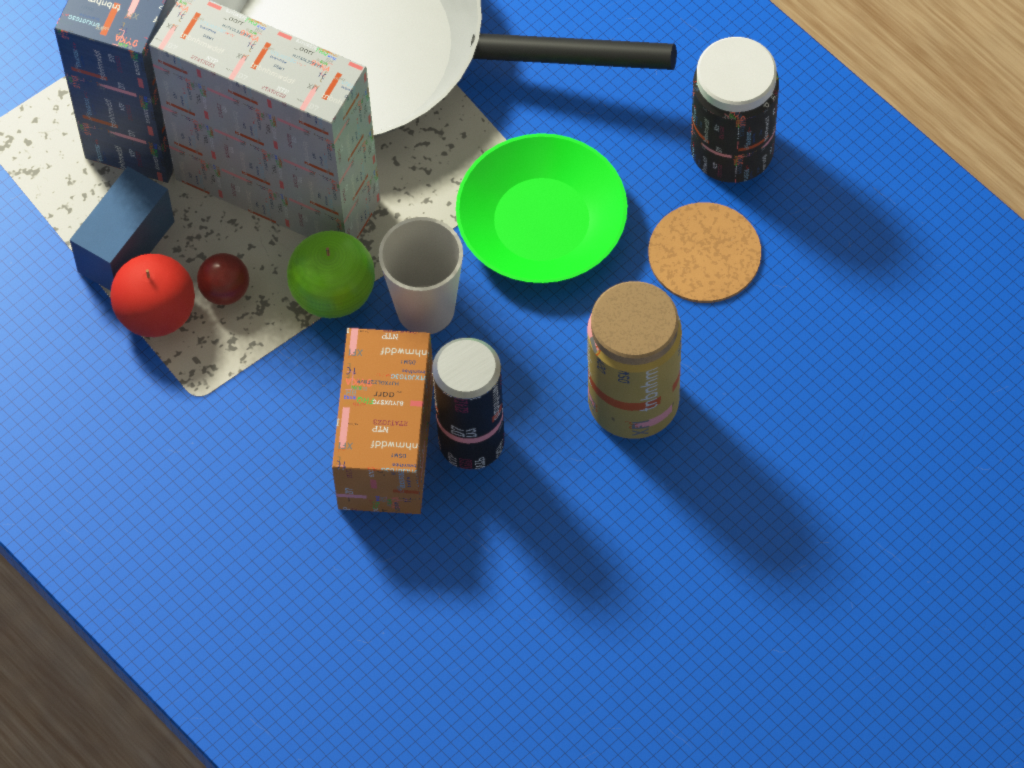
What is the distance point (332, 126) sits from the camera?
9.759ft

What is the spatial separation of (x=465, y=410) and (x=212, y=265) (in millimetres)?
276

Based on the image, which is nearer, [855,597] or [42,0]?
[855,597]

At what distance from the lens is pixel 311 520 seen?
304.9 cm

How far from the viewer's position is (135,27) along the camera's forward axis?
3.023 metres

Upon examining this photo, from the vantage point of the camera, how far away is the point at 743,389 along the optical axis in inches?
121.81

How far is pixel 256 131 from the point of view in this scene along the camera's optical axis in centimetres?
304.4

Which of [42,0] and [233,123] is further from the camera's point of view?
[42,0]

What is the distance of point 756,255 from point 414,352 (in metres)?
0.312

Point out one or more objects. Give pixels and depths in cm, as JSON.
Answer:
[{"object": "can", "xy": [469, 403], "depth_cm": 295.7}, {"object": "ball", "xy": [223, 279], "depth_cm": 310.4}]

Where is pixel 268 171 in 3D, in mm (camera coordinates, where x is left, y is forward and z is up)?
(197, 3095, 172)

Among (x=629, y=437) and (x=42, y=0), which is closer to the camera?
(x=629, y=437)

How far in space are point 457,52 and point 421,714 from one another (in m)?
0.593

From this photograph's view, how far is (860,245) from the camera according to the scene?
3152mm

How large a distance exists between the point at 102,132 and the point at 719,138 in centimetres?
50.7

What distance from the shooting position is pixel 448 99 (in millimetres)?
3224

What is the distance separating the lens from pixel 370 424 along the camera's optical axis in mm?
3000

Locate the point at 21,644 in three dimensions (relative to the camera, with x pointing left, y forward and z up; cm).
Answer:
(47.9, 373.8, -25.4)
